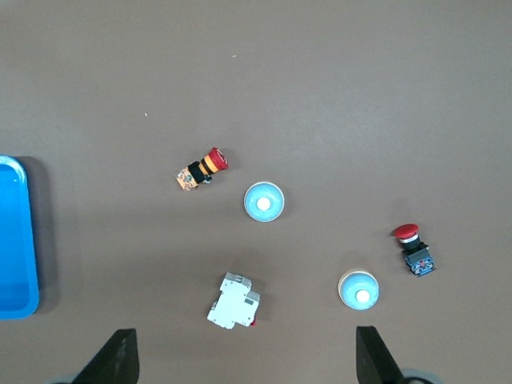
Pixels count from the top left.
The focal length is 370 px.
What's the range from the camera to the white circuit breaker at pixel (x=235, y=305)? (in cm) -> 58.1 centimetres
In the real world, how wide is the white circuit breaker at pixel (x=235, y=305)? (in cm) -> 6.0 centimetres
